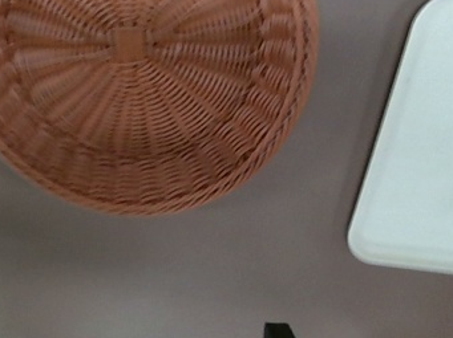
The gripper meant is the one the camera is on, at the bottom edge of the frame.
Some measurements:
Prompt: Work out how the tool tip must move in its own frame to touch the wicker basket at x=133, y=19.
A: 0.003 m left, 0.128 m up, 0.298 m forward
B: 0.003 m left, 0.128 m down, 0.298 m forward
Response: A

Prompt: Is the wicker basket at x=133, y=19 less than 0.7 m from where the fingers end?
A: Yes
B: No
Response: A

